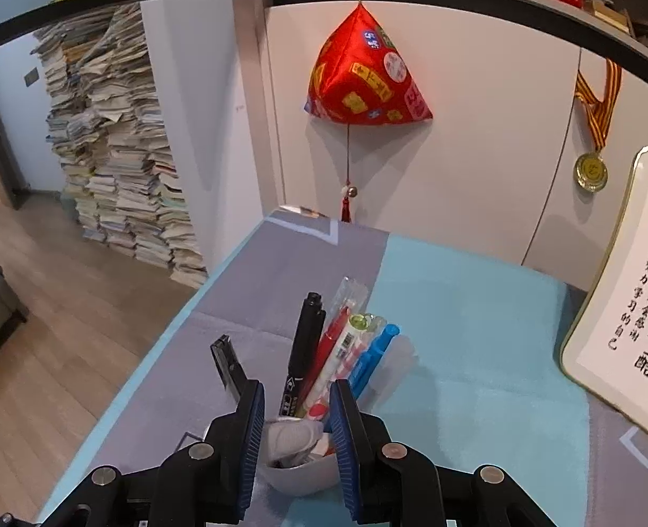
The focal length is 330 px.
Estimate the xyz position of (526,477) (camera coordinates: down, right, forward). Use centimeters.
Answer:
(16.2, 16.9, 18.3)

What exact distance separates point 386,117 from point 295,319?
1.092ft

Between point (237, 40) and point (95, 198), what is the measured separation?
40.94 inches

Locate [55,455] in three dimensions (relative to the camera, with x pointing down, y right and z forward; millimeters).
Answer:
(530, -772, 577)

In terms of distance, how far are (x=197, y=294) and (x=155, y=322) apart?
2.537ft

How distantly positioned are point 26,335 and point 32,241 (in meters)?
0.941

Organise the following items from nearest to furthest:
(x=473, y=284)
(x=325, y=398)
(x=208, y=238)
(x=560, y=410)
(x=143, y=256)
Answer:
(x=325, y=398), (x=560, y=410), (x=473, y=284), (x=208, y=238), (x=143, y=256)

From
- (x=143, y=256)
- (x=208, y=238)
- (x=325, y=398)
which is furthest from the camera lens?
(x=143, y=256)

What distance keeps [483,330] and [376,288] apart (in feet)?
0.398

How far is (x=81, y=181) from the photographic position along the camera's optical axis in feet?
3.540

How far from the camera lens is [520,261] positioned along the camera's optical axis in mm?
566

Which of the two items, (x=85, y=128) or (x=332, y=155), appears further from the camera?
(x=85, y=128)

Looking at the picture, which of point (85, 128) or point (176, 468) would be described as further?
point (85, 128)

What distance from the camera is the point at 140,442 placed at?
0.207 metres

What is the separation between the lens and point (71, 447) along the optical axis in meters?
0.607

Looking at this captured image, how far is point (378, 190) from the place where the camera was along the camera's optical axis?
616mm

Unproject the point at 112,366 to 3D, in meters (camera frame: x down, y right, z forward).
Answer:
(0.307, -0.658, 0.826)

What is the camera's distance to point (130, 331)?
93.6cm

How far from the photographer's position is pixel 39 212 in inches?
68.60

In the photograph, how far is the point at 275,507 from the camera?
180 millimetres

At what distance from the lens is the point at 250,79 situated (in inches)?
20.40

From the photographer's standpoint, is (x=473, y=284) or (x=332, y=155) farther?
(x=332, y=155)
